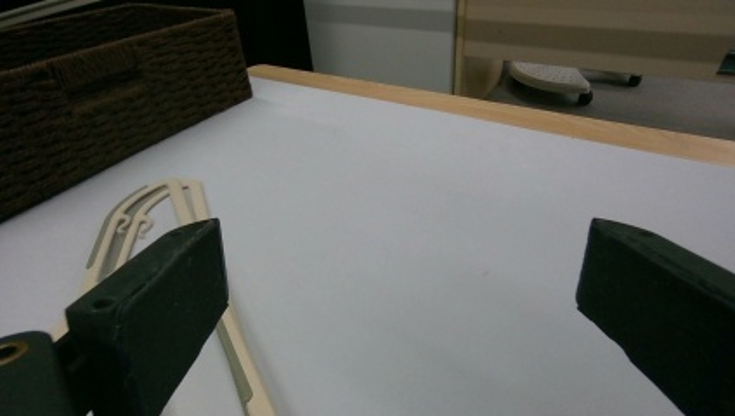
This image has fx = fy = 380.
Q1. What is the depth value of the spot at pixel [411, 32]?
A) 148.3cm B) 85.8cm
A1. A)

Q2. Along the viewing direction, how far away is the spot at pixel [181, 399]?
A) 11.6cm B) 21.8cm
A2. B)

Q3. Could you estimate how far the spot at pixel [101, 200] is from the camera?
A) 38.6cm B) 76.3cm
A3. A)

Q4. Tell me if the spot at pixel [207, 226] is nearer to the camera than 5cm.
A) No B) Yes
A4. A)

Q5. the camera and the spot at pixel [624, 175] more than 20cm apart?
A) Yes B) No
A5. A)

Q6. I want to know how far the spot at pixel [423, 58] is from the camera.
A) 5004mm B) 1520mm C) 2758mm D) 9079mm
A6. B)

